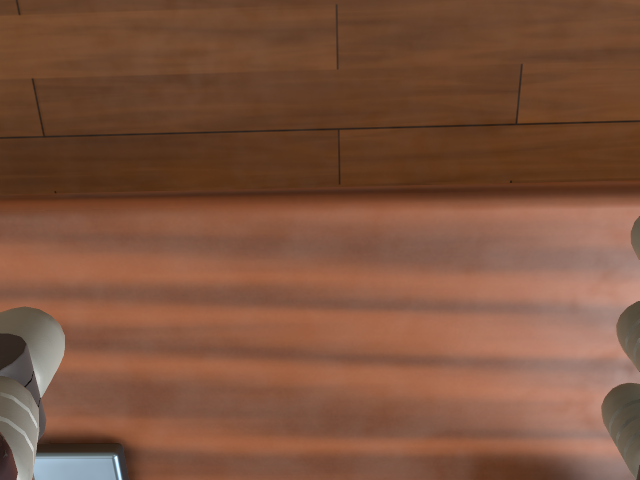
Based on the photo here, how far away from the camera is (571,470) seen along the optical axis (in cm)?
46.6

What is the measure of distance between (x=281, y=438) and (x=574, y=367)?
0.254m

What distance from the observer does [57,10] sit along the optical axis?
104.3 cm

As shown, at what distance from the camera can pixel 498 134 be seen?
110.3 centimetres

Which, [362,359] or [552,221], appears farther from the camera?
[362,359]

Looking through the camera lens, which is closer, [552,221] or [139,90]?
[552,221]

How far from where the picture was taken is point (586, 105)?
1.079 meters

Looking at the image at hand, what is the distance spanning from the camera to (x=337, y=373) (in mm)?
439

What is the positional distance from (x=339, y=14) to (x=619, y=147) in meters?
0.646

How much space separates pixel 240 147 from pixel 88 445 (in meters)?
0.764

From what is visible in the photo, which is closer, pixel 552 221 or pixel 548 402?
pixel 552 221

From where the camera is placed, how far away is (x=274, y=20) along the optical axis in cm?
104.0

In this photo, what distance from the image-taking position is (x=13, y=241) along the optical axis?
406 mm

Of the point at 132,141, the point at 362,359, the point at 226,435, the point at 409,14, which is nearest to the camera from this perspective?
the point at 362,359

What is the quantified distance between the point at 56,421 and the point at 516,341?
40.0cm

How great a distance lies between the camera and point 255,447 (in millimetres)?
466

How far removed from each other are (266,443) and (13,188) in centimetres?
99.0

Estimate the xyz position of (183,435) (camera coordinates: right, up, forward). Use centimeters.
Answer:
(-12.0, -17.2, 46.4)

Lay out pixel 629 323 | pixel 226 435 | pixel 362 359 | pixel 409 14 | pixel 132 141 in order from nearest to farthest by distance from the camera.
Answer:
1. pixel 629 323
2. pixel 362 359
3. pixel 226 435
4. pixel 409 14
5. pixel 132 141

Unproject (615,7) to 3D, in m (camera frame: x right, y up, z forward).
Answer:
(0.572, 0.450, 1.017)

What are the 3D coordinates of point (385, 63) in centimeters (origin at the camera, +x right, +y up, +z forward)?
(13.2, 35.6, 106.1)

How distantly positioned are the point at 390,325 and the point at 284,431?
0.137 m

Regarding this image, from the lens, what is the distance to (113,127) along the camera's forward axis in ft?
3.665
